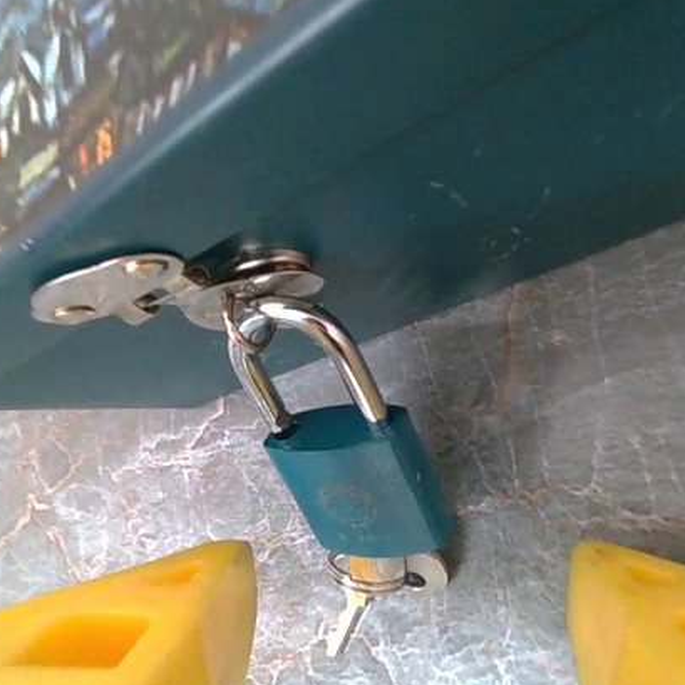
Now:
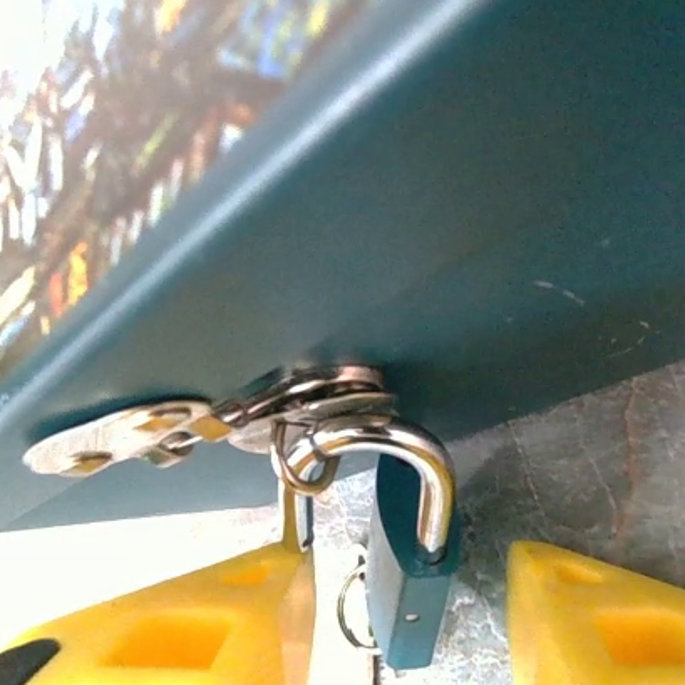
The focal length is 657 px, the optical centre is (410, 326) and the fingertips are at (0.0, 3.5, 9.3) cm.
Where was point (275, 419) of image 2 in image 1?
[227, 289]
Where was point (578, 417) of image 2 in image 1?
[471, 318]
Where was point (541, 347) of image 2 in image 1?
[441, 248]
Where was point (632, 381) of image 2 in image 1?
[514, 288]
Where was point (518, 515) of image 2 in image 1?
[420, 399]
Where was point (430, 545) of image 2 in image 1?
[371, 417]
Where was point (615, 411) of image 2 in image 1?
[500, 312]
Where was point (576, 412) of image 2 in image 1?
[470, 314]
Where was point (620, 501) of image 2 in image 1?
[500, 384]
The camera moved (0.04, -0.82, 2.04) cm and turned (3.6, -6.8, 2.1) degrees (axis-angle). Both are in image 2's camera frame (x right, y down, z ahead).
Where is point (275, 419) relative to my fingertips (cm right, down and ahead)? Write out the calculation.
In image 1: (227, 289)
Lens distortion: small
Corrected for the turn = (227, 289) rotated by (-3.6, 6.8, -2.1) degrees = (308, 336)
Disparity in y = 336 - 419 = -83 px
Pixels from centre = 336 - 326 = 10 px
Depth = (focal length * move down - pixels from centre * move ahead) / disparity = (657 * (-0.82) - 10 * 2.04) / (-83) = (-538.74 - 20.4) / (-83) = -559.14 / (-83) = 6.7 cm
Right of the camera = (x - centre x) * depth / focal length = (275 - 410) * 6.7 / 657 = -1.4 cm
Down from the camera = (y - centre y) * depth / focal length = (419 - 326) * 6.7 / 657 = 0.9 cm
Offset = (right, down, depth) - fingertips = (-1.4, 0.9, 6.7) - (0.0, 3.5, 9.3) = (-1.4, -2.6, -2.6) cm
Between the fingers? no
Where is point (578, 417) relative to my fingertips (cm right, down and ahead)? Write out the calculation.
In image 1: (471, 318)
Lens distortion: small
Corrected for the turn = (471, 318) rotated by (-3.6, 6.8, -2.1) degrees = (551, 356)
Disparity in y = 356 - 417 = -61 px
Pixels from centre = 356 - 326 = 30 px
Depth = (focal length * move down - pixels from centre * move ahead) / disparity = (657 * (-0.82) - 30 * 2.04) / (-61) = (-538.74 - 61.2) / (-61) = -599.94 / (-61) = 9.8 cm
Right of the camera = (x - centre x) * depth / focal length = (578 - 410) * 9.8 / 657 = 2.5 cm
Down from the camera = (y - centre y) * depth / focal length = (417 - 326) * 9.8 / 657 = 1.4 cm
Offset = (right, down, depth) - fingertips = (2.5, 1.4, 9.8) - (0.0, 3.5, 9.3) = (2.5, -2.1, 0.5) cm
Between the fingers? maybe
